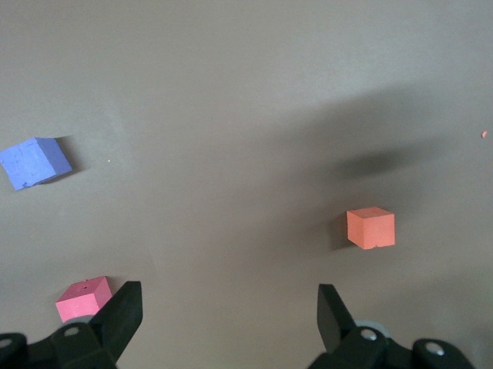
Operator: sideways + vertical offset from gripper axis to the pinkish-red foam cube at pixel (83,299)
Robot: You'd move 0.255 m left and 0.143 m down.
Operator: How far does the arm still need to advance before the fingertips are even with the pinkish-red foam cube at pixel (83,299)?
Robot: I'd say 0.298 m.
